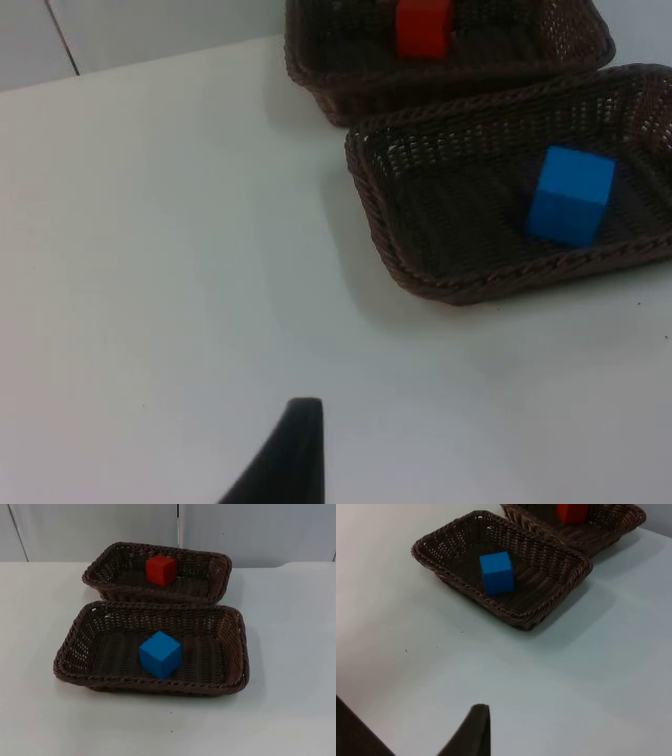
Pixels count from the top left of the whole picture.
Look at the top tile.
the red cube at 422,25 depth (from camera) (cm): 63
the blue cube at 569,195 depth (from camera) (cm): 46
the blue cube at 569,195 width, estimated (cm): 5
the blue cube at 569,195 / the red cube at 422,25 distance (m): 0.27
